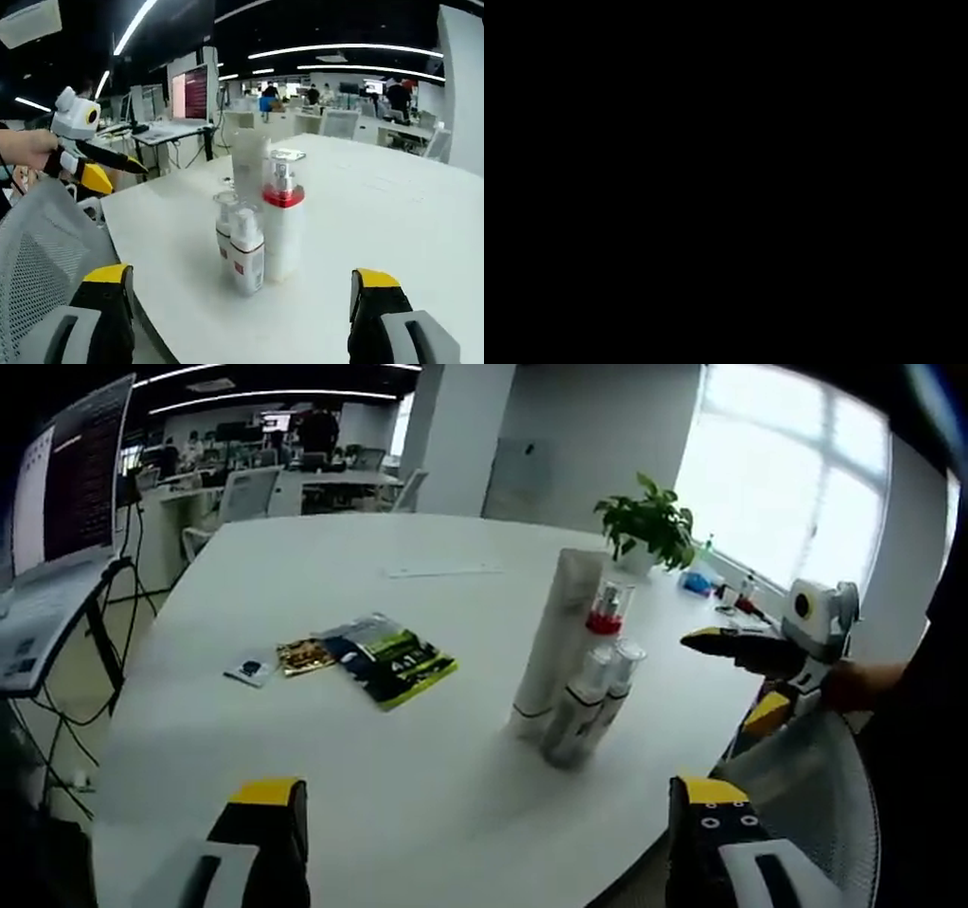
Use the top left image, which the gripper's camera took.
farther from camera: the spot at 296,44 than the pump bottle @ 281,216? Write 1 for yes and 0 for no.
1
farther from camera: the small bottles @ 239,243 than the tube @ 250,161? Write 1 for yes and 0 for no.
0
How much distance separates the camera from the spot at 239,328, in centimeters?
About 18.0 cm.
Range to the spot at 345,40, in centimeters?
About 341.0 cm.
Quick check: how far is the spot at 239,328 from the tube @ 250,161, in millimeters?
About 192 mm.
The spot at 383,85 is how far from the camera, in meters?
About 3.584 m.
